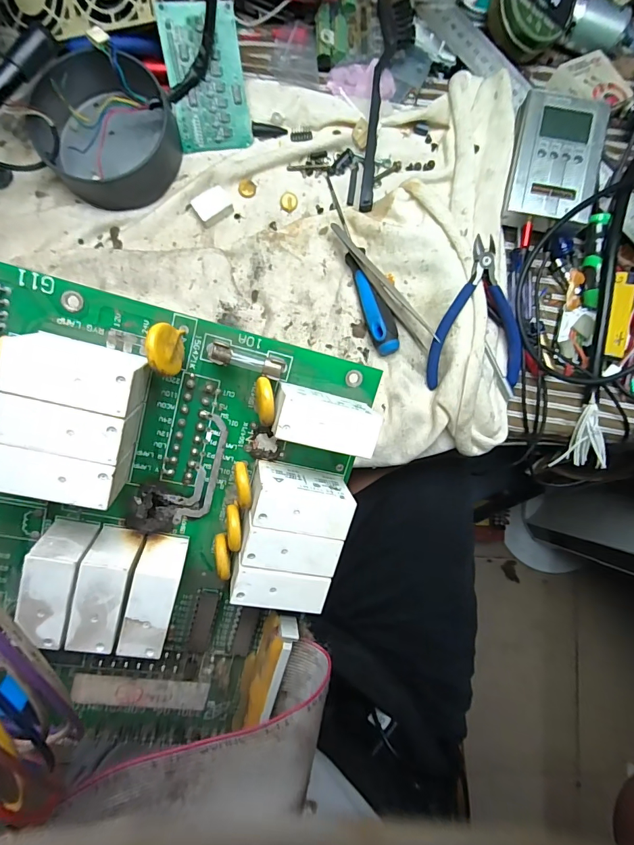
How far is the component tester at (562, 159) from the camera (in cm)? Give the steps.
Edges: (570, 95), (546, 230)
Real size across the line of sight ≈ 11.3 cm
Size in the image = √((570 − 546)² + (230 − 95)²) = 137 px
Focal length ≈ 410 px
Depth = focal length × real size ÷ size in the image = 410 × 11.3 ÷ 137 = 33.8 cm
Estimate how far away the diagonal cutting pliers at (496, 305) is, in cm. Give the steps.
Edges: (479, 235), (430, 390)
Real size across the line of sight ≈ 13.0 cm
Size in the image = √((479 − 430)² + (390 − 235)²) = 163 px
Depth = focal length × real size ÷ size in the image = 410 × 13.0 ÷ 163 = 32.7 cm
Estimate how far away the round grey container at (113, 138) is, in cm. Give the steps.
Edges: (104, 52), (105, 210)
Real size across the line of sight ≈ 12.7 cm
Size in the image = √((105 − 104)² + (210 − 52)²) = 158 px
Depth = focal length × real size ÷ size in the image = 410 × 12.7 ÷ 158 = 33.0 cm
